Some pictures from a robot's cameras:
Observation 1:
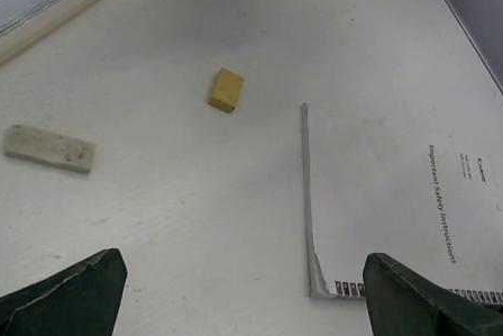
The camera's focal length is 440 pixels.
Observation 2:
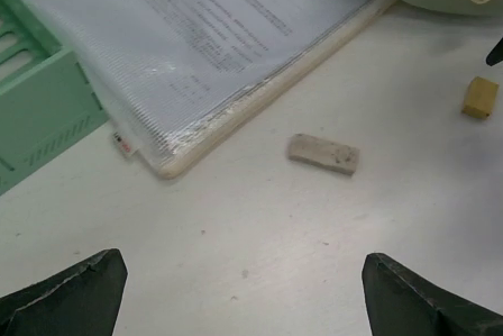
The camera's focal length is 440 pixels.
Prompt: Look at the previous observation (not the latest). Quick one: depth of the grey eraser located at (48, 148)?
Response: Around 29.3 centimeters.

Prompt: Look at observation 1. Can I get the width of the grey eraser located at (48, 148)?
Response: I'd estimate 2.2 centimeters.

